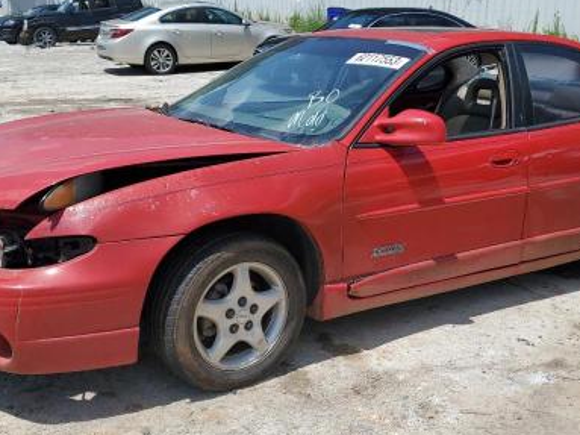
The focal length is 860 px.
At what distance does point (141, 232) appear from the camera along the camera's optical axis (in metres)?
3.49

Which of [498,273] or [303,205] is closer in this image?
[303,205]

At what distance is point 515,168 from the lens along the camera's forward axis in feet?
15.1

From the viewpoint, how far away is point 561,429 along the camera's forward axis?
12.1 feet

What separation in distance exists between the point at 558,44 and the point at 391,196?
1.67 m

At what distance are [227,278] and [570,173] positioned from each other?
7.18ft

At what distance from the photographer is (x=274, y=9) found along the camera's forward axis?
94.5 ft

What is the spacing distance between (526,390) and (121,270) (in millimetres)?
1967

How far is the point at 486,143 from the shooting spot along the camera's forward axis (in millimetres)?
4545

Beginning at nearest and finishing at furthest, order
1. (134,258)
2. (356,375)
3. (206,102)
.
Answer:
(134,258)
(356,375)
(206,102)

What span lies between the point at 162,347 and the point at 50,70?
1676cm

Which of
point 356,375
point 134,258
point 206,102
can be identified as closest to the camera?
point 134,258

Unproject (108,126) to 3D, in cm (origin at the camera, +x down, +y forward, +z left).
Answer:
(-46, 439, 92)

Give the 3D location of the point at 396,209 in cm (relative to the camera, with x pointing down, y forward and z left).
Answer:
(-4, 418, -52)

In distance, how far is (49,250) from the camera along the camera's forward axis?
11.4ft

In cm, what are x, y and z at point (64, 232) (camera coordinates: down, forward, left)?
(6, 341, 89)

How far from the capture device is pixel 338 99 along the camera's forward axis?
436cm

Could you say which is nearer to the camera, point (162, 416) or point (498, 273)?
point (162, 416)

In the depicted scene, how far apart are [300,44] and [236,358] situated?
2023 mm

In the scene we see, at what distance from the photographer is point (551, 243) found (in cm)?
490

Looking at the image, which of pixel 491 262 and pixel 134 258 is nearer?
pixel 134 258

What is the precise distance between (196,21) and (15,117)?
7.77 metres

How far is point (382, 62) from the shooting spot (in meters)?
4.45
